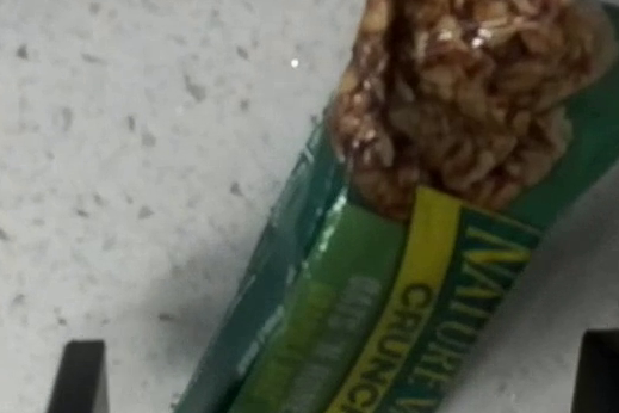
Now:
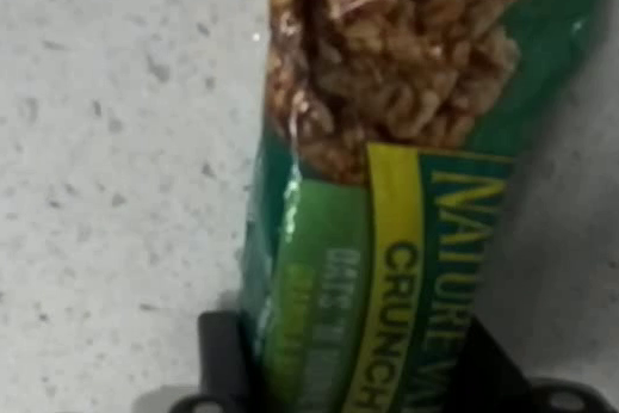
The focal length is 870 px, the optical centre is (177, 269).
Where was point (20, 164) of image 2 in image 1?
[51, 172]
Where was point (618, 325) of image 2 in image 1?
out of view
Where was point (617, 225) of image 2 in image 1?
out of view
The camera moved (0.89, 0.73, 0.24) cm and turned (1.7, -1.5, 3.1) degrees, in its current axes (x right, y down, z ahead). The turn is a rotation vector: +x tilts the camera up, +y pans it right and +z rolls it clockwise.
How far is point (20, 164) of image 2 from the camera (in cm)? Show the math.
In image 1: (51, 172)
Lens distortion: small
Corrected for the turn = (51, 172) rotated by (-1.7, 1.5, -3.1) degrees = (70, 205)
Parallax in x = 70 - 20 = 50 px
Pixels from centre = 70 - 177 = -107 px
Depth = (focal length * move right - pixels from centre * move ahead) / parallax = (870 * 0.89 - (-107) * 0.24) / 50 = (774.3 - (-25.68)) / 50 = 799.98 / 50 = 16.0 cm
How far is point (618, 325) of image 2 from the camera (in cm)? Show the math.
In image 1: out of view, so can't triangulate
Estimated depth: about 16.6 cm
